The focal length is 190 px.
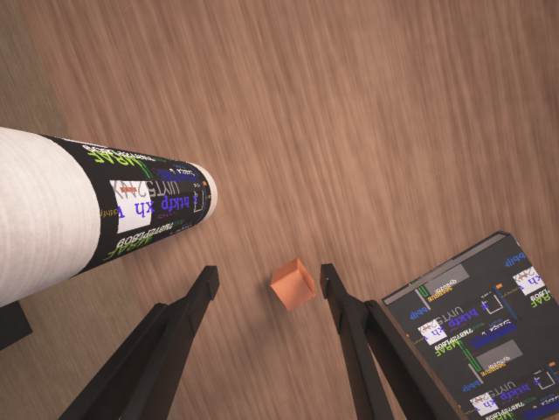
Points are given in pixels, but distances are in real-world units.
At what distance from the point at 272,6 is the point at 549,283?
0.367m

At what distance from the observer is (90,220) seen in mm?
77

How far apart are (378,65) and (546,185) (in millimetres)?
186

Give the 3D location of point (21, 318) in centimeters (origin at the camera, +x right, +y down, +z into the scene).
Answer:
(-150.9, 63.1, 112.7)

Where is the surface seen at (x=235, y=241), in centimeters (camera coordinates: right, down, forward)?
(-4.7, 3.3, 20.6)

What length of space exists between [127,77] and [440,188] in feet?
1.059

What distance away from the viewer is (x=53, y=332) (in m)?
1.146

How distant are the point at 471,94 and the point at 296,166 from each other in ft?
0.535

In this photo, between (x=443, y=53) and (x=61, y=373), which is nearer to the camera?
(x=443, y=53)

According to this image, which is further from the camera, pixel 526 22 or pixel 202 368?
pixel 202 368

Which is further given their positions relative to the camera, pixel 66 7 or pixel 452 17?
pixel 66 7

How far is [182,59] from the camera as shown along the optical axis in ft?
0.608

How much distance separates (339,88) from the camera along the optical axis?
6.97 inches

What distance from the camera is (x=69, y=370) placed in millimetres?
1175

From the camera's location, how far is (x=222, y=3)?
17.5cm

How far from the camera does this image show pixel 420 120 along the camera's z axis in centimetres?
17.5

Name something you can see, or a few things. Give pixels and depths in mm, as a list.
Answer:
- bottle (86, 206): 76 mm
- block (293, 284): 175 mm
- book (486, 331): 185 mm

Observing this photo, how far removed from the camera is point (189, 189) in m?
0.150
